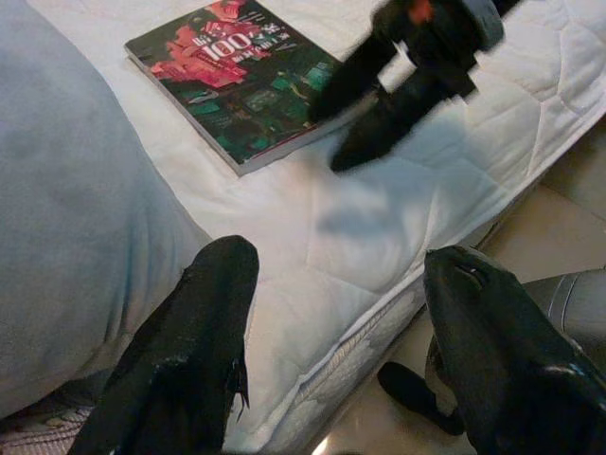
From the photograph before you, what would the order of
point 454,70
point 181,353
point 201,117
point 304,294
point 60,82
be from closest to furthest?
point 181,353, point 60,82, point 454,70, point 304,294, point 201,117

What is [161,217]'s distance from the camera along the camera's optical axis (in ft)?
0.541

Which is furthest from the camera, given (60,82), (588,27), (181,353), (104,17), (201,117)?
(588,27)

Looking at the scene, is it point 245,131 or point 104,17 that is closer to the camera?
point 245,131

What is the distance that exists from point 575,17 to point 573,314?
1.213ft

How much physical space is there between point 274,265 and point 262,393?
0.079 metres

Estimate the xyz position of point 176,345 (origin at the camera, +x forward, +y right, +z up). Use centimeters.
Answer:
(6.3, -2.1, -1.9)

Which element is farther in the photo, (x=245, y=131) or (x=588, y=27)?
(x=588, y=27)

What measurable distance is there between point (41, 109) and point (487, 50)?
21.8 cm

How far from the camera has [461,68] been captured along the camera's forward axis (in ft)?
0.715

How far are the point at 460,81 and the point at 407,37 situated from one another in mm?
43

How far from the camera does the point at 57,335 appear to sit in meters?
0.119

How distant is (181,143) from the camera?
293 millimetres

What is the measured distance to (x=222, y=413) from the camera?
7.6 centimetres

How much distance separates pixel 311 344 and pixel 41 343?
0.168 m

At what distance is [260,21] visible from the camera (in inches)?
14.75

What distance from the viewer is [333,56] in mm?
354

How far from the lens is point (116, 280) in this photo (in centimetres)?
13.6

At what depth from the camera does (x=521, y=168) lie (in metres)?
0.390

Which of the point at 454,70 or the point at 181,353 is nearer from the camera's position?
the point at 181,353

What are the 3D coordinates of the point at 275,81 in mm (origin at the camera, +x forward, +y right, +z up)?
(329, -28, 125)

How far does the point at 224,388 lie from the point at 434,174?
11.44 inches

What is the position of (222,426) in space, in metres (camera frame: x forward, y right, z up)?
(0.077, -0.017, -0.040)
